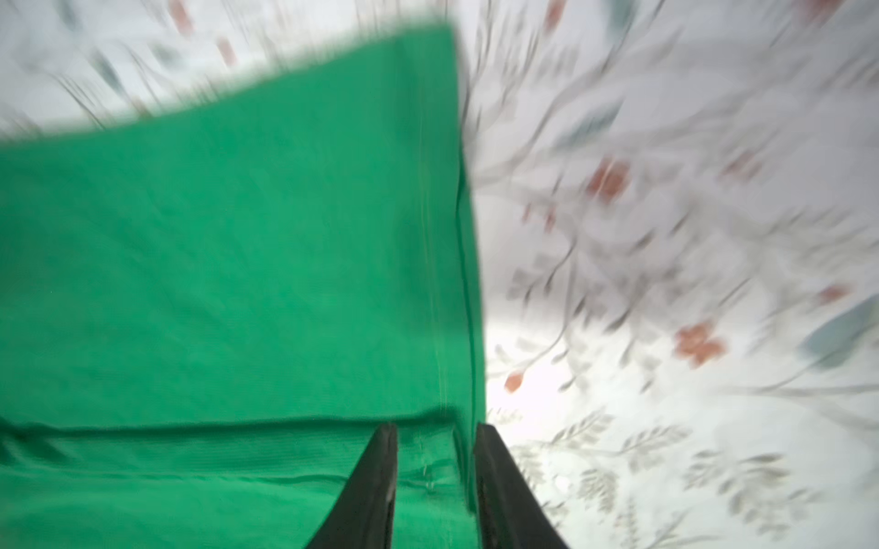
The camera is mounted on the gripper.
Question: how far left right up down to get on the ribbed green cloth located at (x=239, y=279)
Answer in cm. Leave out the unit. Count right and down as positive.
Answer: (-10.2, -1.0)

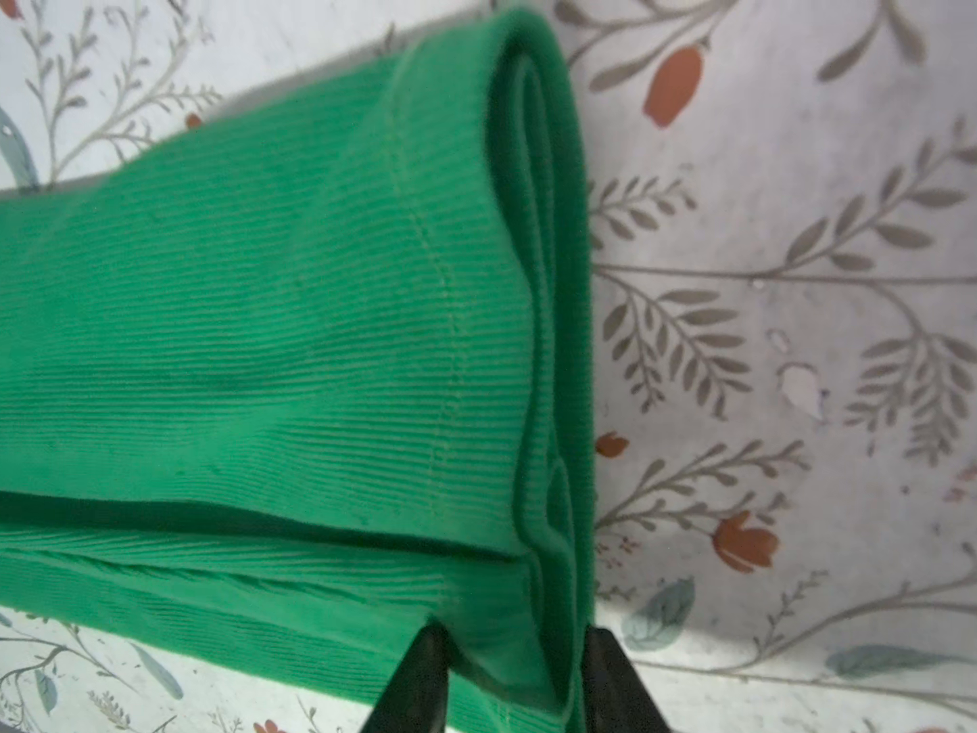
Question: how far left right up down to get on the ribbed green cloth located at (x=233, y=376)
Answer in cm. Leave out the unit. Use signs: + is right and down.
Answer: (-6.2, -4.5)

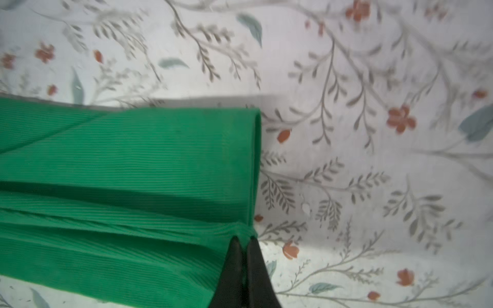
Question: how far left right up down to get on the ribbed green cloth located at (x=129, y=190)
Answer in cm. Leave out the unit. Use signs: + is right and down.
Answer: (-8.1, -0.8)

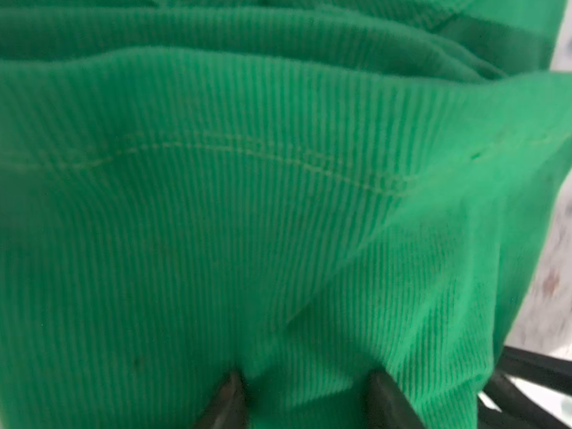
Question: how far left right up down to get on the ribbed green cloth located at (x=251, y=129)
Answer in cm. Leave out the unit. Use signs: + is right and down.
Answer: (-1.2, -7.0)

